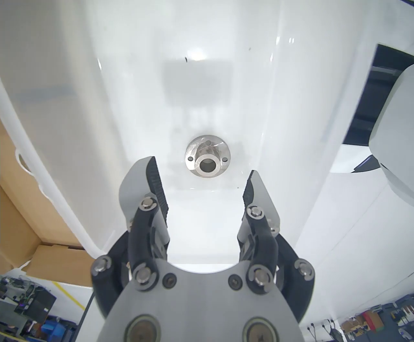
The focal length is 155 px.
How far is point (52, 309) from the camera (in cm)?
245.5
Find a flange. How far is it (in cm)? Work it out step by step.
Position in the image: (208, 157)
Endpoints: (184, 156), (230, 156)
Size in pixels = 230 - 184 = 46 px
Actual size ≈ 5.5 cm
Depth = focal length * actual size / size in pixels = 155 * 5.5 / 46 = 18.5 cm
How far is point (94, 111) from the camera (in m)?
0.167
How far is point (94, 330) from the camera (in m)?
0.519
